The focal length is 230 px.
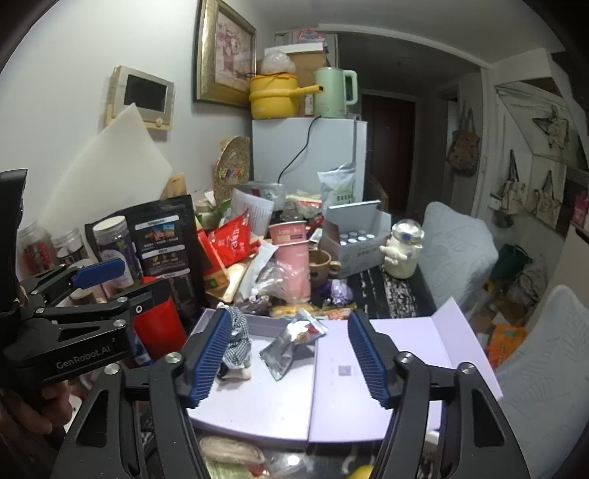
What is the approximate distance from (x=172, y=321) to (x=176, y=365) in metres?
0.324

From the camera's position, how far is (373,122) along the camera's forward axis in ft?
10.006

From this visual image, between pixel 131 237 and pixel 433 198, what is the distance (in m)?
3.350

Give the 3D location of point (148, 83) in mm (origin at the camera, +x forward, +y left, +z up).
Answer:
(372, 358, 427)

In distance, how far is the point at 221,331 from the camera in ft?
0.316

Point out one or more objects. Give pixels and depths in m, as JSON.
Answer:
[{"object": "box", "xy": [258, 405], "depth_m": 0.295}, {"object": "cloth", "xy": [237, 341], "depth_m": 0.347}, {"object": "packet", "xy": [291, 341], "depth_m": 0.350}, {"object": "grey cushioned chair", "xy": [457, 254], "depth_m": 0.517}]

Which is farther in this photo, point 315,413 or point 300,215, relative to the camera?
point 300,215

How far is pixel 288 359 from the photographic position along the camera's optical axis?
1.147ft

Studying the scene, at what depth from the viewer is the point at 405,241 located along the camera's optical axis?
21.25 inches

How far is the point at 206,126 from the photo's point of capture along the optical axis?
2.329 ft

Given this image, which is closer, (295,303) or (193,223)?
(193,223)

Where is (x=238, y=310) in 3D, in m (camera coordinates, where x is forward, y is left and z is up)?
(0.385, 0.091, -0.104)

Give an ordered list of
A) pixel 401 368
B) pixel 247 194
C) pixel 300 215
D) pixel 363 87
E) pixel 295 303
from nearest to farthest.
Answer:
pixel 401 368
pixel 295 303
pixel 247 194
pixel 300 215
pixel 363 87

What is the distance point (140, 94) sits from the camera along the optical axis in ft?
1.183

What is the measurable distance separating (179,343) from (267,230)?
0.344 m

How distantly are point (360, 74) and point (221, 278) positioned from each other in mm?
3069

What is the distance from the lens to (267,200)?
0.556 m

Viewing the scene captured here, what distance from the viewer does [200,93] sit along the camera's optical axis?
0.566 metres
